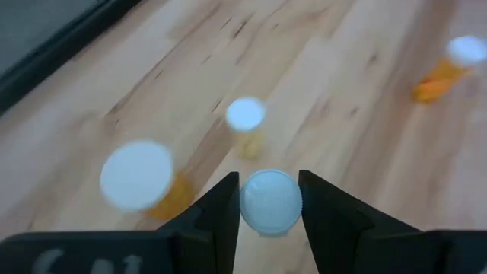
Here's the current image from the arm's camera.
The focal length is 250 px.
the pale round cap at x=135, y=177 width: 4.5 cm.
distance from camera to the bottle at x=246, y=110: 17.4 cm.
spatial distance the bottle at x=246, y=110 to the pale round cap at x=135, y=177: 8.4 cm.
